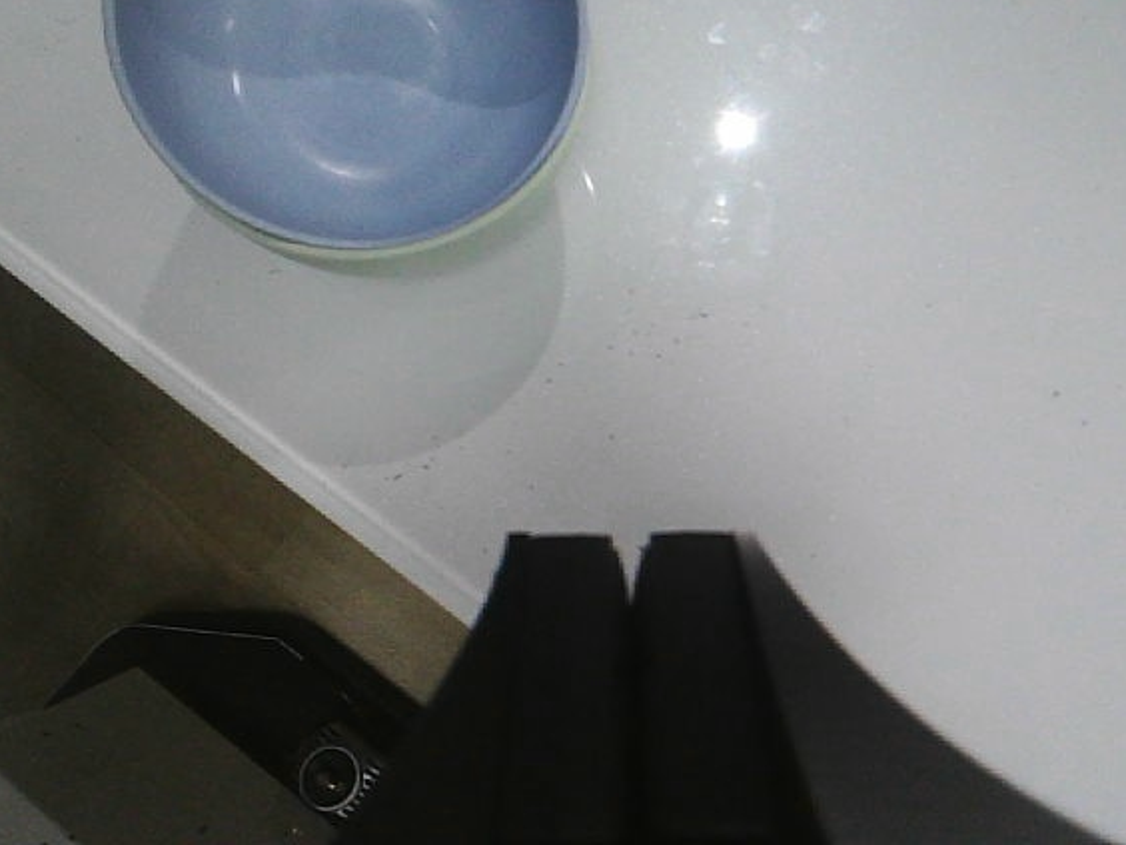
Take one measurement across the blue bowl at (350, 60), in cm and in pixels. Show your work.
Real span ≈ 13.3 cm
Opposite edges: (114, 70), (581, 70)
Span in the image = 581 - 114 = 467 px
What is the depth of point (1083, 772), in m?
0.29
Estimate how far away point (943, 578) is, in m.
0.31
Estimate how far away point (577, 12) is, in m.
0.30
